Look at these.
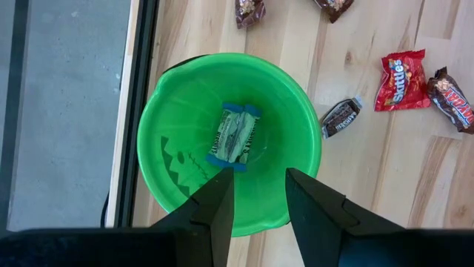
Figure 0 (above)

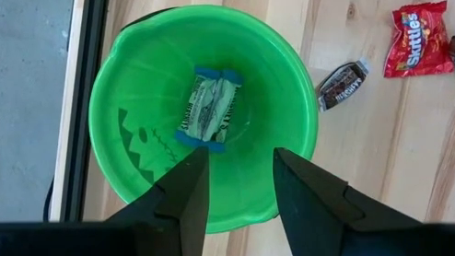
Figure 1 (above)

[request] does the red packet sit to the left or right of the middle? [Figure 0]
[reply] right
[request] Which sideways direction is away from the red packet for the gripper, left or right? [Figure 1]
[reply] left
